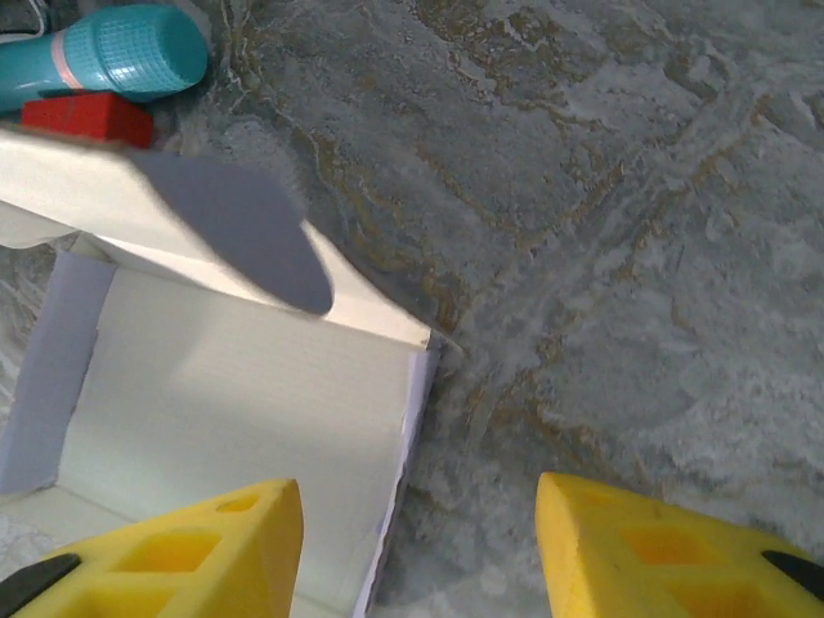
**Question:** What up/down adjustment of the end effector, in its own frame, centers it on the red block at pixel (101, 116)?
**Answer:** up 2.1 inches

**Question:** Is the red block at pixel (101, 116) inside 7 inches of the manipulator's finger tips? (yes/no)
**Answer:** no

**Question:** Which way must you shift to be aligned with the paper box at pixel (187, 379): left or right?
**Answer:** left

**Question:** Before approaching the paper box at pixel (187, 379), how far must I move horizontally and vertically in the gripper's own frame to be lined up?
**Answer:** left 4.8 inches and down 3.0 inches

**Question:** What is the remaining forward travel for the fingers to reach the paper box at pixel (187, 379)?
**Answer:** 6.2 inches

